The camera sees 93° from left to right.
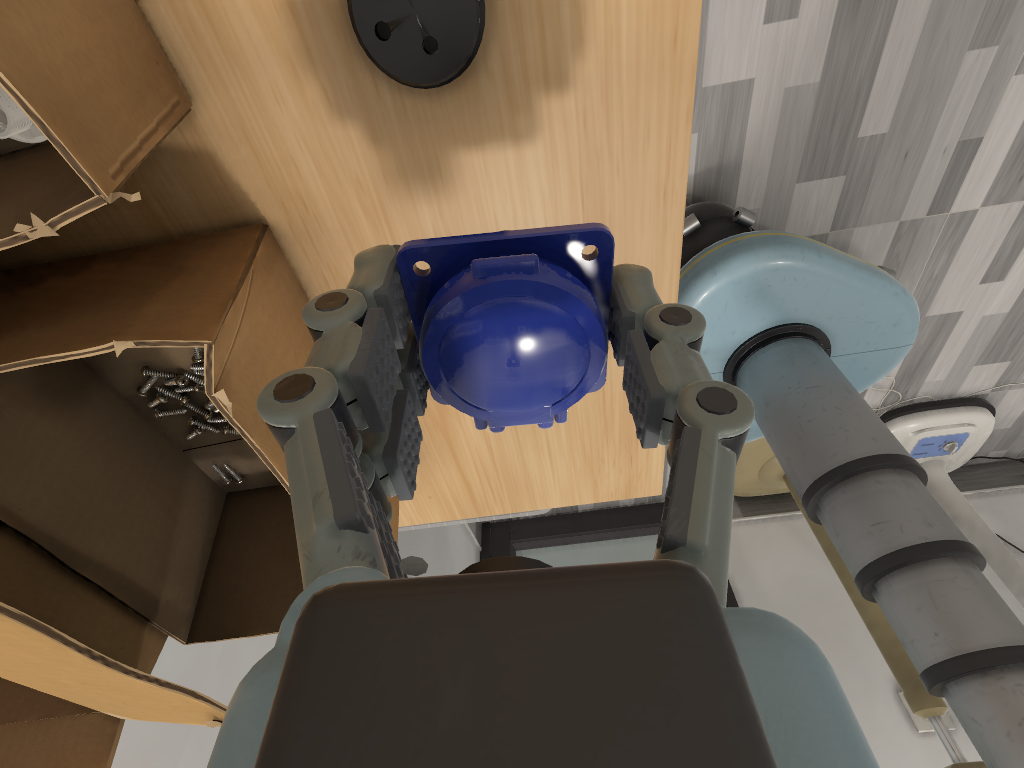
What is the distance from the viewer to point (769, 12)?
2.548 ft

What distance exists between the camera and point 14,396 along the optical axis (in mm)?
232

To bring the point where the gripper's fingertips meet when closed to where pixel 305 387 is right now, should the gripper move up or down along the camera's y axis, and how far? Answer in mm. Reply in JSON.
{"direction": "down", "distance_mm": 21}

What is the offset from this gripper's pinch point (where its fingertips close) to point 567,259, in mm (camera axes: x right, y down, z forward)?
(15, -12, -18)

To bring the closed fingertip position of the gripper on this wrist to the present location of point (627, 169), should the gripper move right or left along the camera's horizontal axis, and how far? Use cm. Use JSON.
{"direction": "right", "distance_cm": 5.2}

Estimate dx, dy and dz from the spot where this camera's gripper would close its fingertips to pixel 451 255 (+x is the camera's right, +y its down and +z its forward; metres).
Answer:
(-0.015, -0.013, -0.020)

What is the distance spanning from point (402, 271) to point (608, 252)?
0.177 ft

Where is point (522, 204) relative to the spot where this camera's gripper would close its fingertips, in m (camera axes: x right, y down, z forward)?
(0.005, -0.062, 0.079)

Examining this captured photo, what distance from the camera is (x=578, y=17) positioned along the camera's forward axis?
17.8 centimetres

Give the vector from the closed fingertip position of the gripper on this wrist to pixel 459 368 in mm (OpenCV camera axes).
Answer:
(-14, 16, -14)

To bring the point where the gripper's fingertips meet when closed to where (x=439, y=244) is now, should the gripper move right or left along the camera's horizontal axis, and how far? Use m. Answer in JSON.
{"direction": "left", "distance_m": 0.018}

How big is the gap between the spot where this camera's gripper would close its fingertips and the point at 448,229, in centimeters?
10.5

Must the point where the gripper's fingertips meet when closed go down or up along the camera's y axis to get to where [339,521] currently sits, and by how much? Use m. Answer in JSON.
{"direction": "down", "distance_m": 0.041}

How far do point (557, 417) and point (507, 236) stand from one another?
5.7cm

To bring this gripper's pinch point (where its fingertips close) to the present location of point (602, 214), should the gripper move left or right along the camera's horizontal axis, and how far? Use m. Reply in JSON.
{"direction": "right", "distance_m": 0.043}

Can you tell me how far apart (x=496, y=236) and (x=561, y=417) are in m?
0.058

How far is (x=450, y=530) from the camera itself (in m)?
1.420

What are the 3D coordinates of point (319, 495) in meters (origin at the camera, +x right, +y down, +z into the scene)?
(-0.029, 0.017, 0.074)

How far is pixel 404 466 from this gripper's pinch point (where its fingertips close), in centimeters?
5.5

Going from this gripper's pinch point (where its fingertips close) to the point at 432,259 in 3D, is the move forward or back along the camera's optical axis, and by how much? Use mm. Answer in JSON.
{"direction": "back", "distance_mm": 19}
